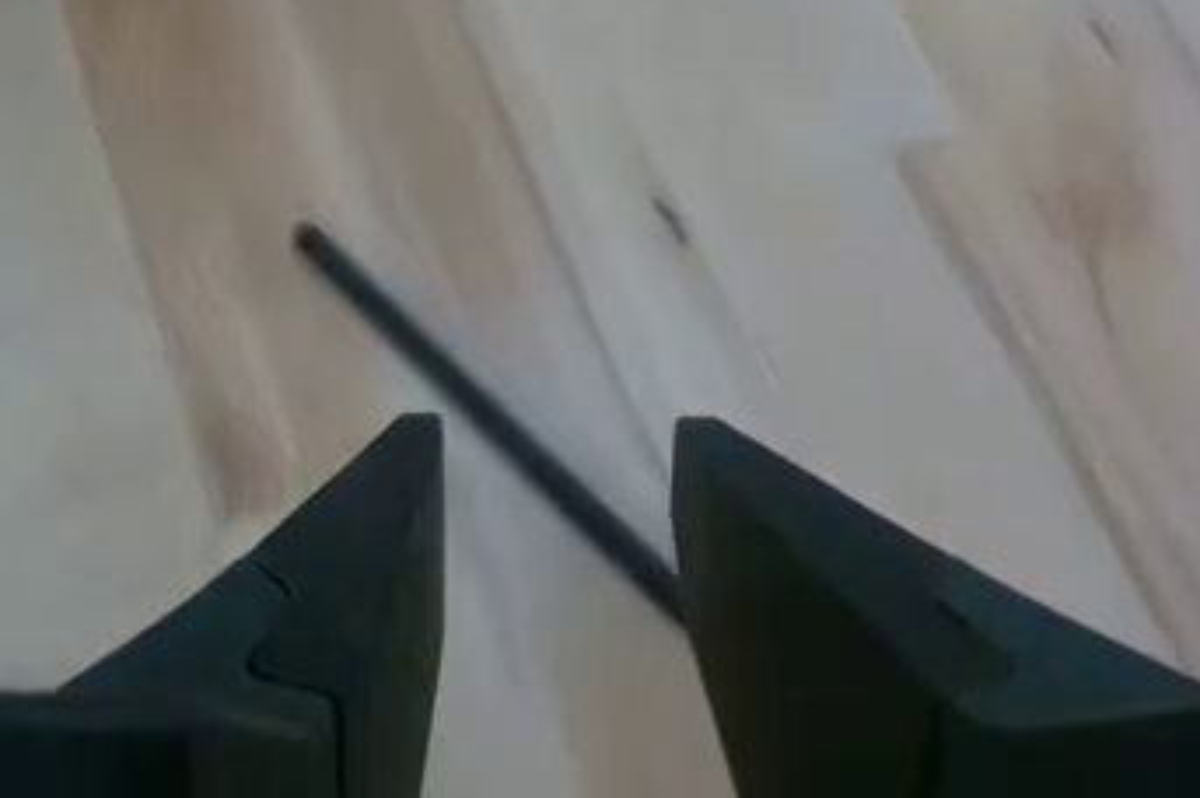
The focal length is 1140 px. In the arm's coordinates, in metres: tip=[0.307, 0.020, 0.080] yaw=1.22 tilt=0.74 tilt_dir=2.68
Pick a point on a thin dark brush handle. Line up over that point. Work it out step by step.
Thin dark brush handle: pixel (600, 526)
Spot straight below the gripper: (452, 567)
Error right in the image: about 0.026 m
Error up in the image: about 0.007 m
Image right, in the arm's axes = (cos(yaw), sin(yaw)) = (cos(1.22), sin(1.22)) = (0.344, 0.939)
Image up, in the arm's axes = (-sin(yaw), cos(yaw)) = (-0.939, 0.344)
Move = error right * image right + error up * image up = 0.026 * (0.344, 0.939) + 0.007 * (-0.939, 0.344) = (0.002, 0.027) m
Goal = tip + move = (0.307, 0.020) + (0.002, 0.027) = (0.309, 0.047) m
Distance to move = sqrt(0.002^2 + 0.027^2) = 0.027 m
Lined up already (within 0.02 m)? 0.027 >= 0.02, so no
